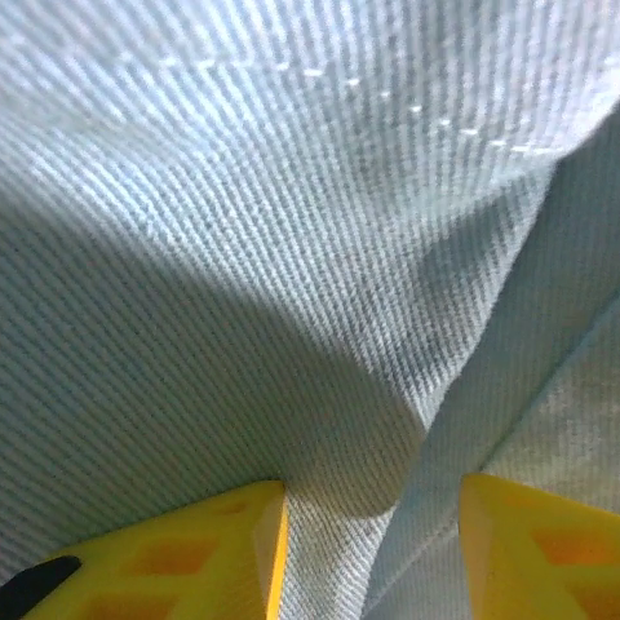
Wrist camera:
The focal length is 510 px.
To point straight at the cloth @ (x=315, y=244), the robot's hand shifts in its camera picture up.
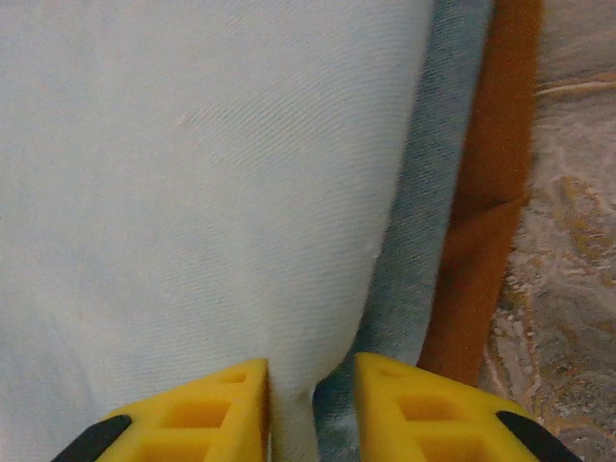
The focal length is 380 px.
To point straight at the brown-orange cloth @ (x=491, y=192), the robot's hand shifts in its camera picture up.
